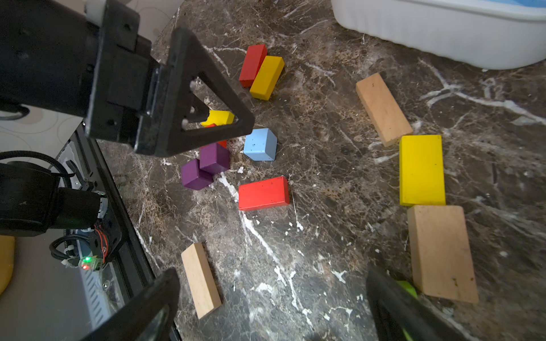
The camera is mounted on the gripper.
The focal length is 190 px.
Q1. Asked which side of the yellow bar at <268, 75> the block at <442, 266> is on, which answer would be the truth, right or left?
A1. right

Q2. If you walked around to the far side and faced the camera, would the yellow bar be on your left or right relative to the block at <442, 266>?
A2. right

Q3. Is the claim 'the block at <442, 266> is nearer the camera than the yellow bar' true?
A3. yes

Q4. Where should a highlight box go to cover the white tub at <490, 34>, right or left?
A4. right

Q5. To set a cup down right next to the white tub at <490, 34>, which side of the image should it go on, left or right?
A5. right

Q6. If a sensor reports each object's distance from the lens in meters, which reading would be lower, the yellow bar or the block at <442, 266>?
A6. the block

